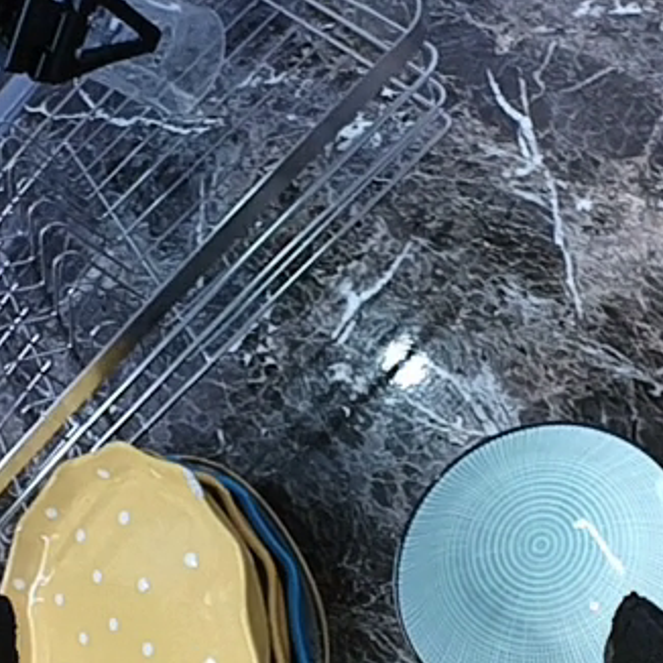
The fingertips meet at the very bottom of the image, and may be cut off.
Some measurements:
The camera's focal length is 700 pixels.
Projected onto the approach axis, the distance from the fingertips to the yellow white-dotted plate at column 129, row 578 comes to 16.5 cm.
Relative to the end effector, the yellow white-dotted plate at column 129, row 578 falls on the left.
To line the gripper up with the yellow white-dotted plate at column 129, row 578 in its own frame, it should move 9.1 cm left and 17.8 cm down.
